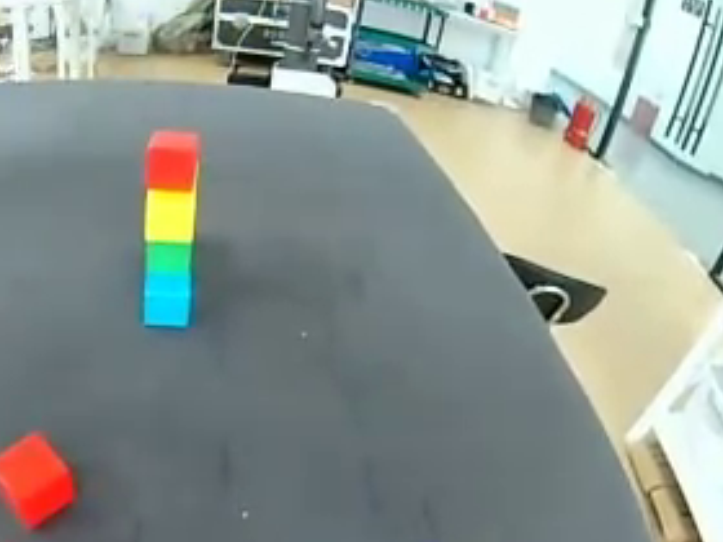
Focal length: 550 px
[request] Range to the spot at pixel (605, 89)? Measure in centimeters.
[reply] 450.3
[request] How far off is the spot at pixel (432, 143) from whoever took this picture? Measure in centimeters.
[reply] 338.7
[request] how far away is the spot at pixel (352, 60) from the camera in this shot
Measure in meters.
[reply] 4.121
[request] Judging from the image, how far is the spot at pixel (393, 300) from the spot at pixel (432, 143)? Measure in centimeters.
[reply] 308.3
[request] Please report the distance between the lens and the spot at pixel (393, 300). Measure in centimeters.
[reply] 45.2
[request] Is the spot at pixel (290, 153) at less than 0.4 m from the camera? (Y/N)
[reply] N.
